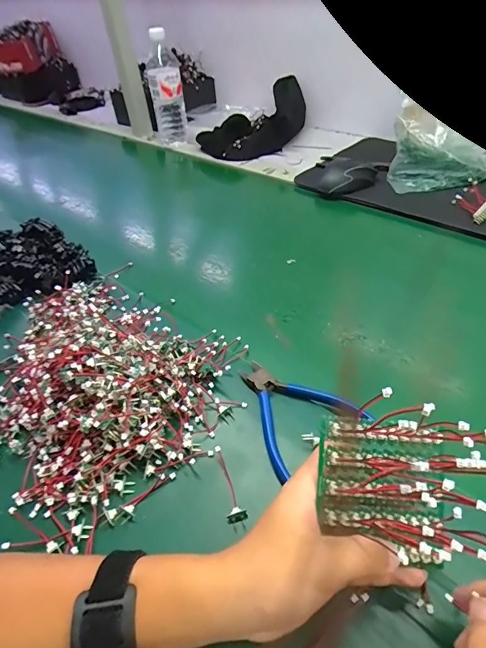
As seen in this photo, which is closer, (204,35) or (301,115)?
(301,115)

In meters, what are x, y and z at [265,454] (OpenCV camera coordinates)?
(0.020, 0.112, 0.341)

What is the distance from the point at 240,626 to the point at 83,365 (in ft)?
0.733

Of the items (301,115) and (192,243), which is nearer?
(301,115)

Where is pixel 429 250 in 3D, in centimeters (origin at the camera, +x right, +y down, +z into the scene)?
(27.8, -11.0, 59.1)

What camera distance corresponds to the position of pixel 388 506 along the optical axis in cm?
25.1

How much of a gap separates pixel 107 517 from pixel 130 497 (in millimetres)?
22

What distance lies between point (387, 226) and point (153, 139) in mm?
693

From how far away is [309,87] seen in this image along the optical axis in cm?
127.1

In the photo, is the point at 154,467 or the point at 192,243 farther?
the point at 192,243

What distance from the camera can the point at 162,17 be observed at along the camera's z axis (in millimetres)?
1079

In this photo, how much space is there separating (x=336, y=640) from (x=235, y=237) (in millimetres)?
991

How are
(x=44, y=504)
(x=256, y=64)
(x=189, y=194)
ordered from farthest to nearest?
(x=256, y=64) → (x=189, y=194) → (x=44, y=504)

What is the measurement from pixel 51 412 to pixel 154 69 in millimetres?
838

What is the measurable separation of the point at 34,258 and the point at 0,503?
0.302 metres

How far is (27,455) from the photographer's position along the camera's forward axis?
35.9 cm

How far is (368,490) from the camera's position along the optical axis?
0.249 metres

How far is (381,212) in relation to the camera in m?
0.682

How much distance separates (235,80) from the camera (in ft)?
4.091

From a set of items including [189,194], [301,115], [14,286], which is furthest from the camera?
[189,194]

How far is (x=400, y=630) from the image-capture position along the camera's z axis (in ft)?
0.830

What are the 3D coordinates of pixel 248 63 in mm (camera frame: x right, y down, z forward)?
(19, -821, 1246)

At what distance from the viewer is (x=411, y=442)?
0.258m
